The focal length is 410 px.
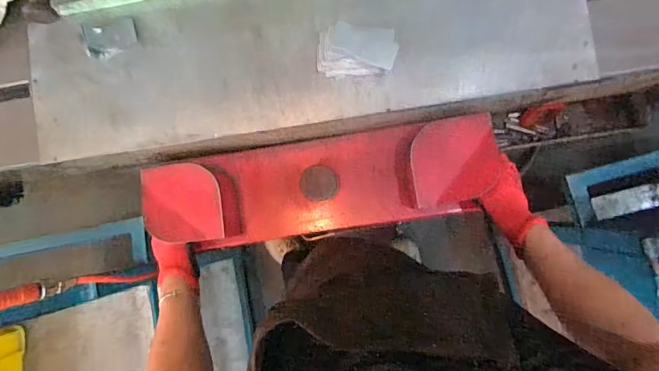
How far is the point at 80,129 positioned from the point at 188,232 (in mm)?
239

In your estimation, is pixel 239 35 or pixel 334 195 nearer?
pixel 239 35

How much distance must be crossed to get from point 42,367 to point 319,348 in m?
0.839

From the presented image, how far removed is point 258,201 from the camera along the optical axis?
0.684 metres

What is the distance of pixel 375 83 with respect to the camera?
1.885 ft

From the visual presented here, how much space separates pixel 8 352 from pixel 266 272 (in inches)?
28.48

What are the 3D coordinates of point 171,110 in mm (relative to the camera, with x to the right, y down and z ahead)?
(-235, -113, 614)

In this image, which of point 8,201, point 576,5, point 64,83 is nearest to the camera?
point 576,5

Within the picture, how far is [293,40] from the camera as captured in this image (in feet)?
1.971

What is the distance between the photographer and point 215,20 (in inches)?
24.04

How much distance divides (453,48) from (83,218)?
192.2 centimetres

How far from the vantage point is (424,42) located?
0.585 m

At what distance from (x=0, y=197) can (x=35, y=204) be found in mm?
1250

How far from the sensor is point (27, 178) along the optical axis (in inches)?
67.70

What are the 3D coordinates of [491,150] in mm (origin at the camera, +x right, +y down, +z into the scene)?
(223, -48, 565)

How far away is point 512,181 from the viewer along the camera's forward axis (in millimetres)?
577

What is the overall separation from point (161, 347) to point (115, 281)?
25.1 cm

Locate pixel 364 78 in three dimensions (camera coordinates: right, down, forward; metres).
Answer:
(0.049, -0.149, 0.575)

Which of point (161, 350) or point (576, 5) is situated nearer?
point (161, 350)

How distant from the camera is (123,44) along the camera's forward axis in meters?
0.619

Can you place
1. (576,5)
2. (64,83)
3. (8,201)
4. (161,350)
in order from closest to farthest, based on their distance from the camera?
(161,350), (576,5), (64,83), (8,201)

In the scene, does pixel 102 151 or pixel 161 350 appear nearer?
pixel 161 350

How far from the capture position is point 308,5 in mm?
601
